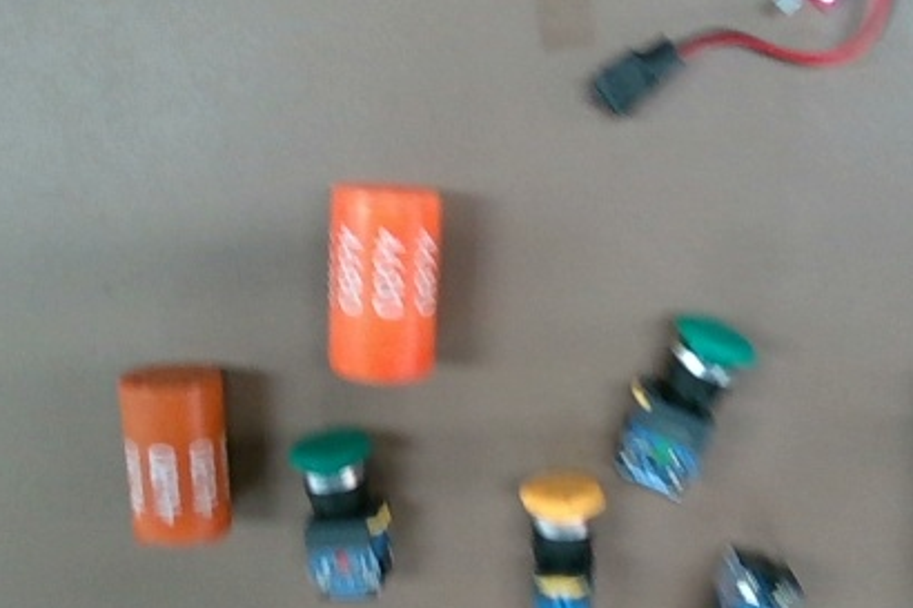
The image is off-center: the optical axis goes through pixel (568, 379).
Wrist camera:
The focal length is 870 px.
- Where would the orange cylinder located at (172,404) be in the camera's coordinate system (x right, y up, z backward)? Give x, y, z in meters.
= (-0.179, -0.011, -0.389)
- Give the position of the green-capped button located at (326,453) in the camera frame (x right, y up, z backward), in meters.
= (-0.114, -0.035, -0.406)
